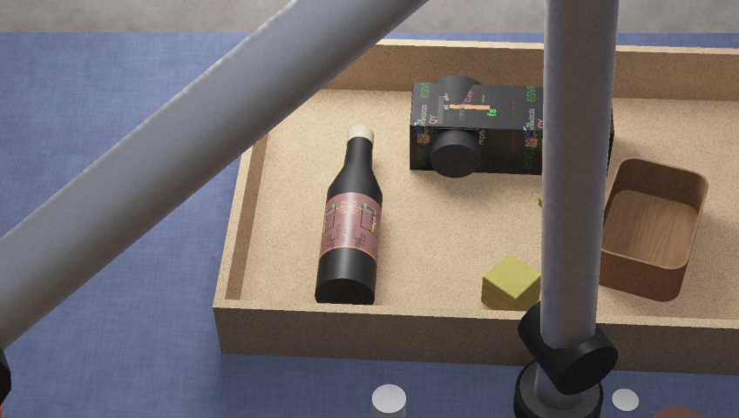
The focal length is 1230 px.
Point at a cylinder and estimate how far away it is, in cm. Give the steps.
Pixel: (389, 402)
Edges: (372, 401), (405, 401)
Size in the image = 405 − 372 = 33 px
Physical size ≈ 3.1 cm
Distance = focal length × physical size ÷ size in the image = 1230 × 3.1 ÷ 33 = 115.5 cm
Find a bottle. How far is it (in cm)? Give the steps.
Pixel: (351, 227)
Edges: (324, 213), (380, 217)
Size in the image = √((380 − 324)² + (217 − 213)²) = 56 px
Physical size ≈ 5.9 cm
Distance = focal length × physical size ÷ size in the image = 1230 × 5.9 ÷ 56 = 129.6 cm
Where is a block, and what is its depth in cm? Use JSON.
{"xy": [511, 286], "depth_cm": 121.9}
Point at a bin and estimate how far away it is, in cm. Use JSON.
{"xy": [650, 227], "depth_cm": 131.9}
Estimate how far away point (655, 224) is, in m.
1.32
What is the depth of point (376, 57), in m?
1.44
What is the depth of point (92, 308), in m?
1.27
